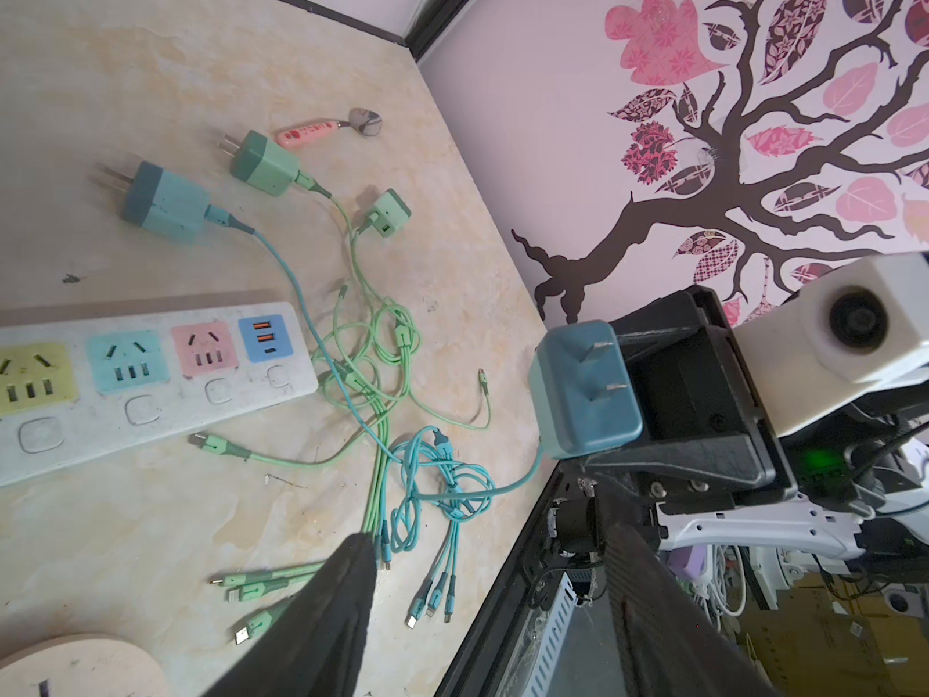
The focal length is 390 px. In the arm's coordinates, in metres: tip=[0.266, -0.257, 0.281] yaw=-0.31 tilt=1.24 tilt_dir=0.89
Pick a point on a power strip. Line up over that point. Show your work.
Power strip: pixel (42, 398)
Spot straight below the gripper: (178, 595)
Offset right in the picture: about -0.103 m
Offset up in the picture: about 0.079 m
Picture right, in the arm's axes = (cos(yaw), sin(yaw)) = (cos(-0.31), sin(-0.31)) = (0.952, -0.305)
Picture up, in the arm's axes = (-sin(yaw), cos(yaw)) = (0.305, 0.952)
Move = offset right * picture right + offset up * picture up = -0.103 * (0.952, -0.305) + 0.079 * (0.305, 0.952) = (-0.074, 0.107) m
New position = tip + move = (0.266, -0.257) + (-0.074, 0.107) = (0.192, -0.150) m
Distance to move = sqrt((-0.074)^2 + 0.107^2) = 0.130 m
Lined up to begin with (within 0.02 m)? 0.130 >= 0.02, so no
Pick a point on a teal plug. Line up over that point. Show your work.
Teal plug: pixel (263, 165)
Spot straight below the gripper: (178, 595)
Offset right in the picture: about -0.065 m (as if seen from straight overhead; perspective puts the point's pixel right of the landing spot)
Offset up in the picture: about 0.310 m
Picture right, in the arm's axes = (cos(yaw), sin(yaw)) = (cos(-0.31), sin(-0.31)) = (0.952, -0.305)
Picture up, in the arm's axes = (-sin(yaw), cos(yaw)) = (0.305, 0.952)
Move = offset right * picture right + offset up * picture up = -0.065 * (0.952, -0.305) + 0.310 * (0.305, 0.952) = (0.033, 0.315) m
New position = tip + move = (0.266, -0.257) + (0.033, 0.315) = (0.299, 0.058) m
Distance to move = sqrt(0.033^2 + 0.315^2) = 0.317 m
Lined up to begin with (within 0.02 m)? 0.317 >= 0.02, so no
